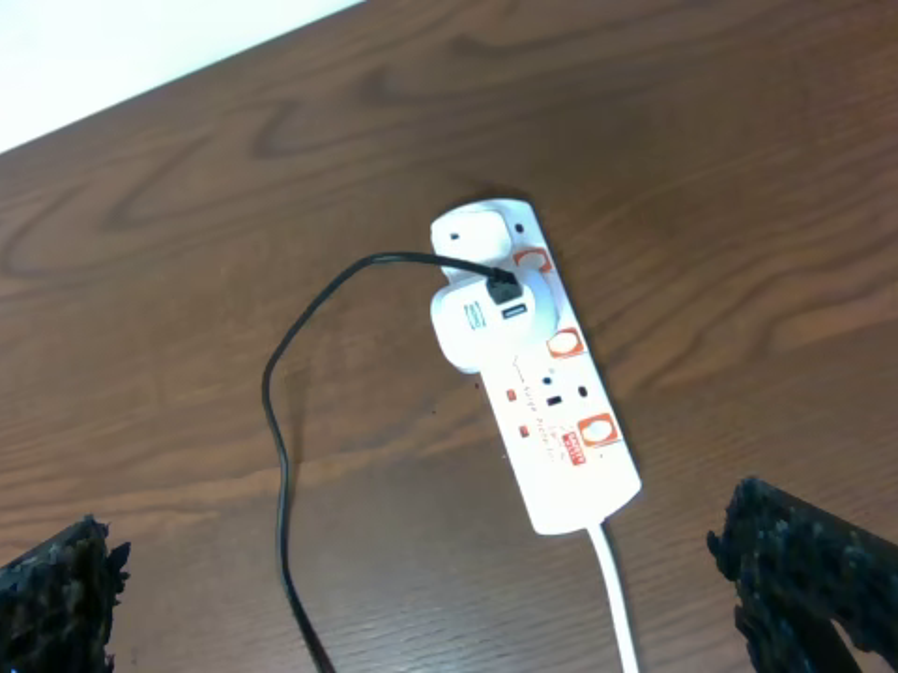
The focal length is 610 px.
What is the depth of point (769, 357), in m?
0.35
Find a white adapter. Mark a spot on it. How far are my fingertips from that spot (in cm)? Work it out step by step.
Where the fingertips would meet: pixel (393, 556), depth ≈ 9.5 cm
White adapter: pixel (509, 339), depth ≈ 33.6 cm
Ahead = object depth − fingertip depth = 33.6 − 9.5 = 24.1 cm
Right of the fingertips ≈ 6.4 cm
Down from the fingertips ≈ -3.2 cm
Distance = √(ahead² + right² + down²) = √(24.1² + 6.4² + (-3.2)²) = 25.1 cm
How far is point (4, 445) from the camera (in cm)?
45.7
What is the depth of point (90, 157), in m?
0.50
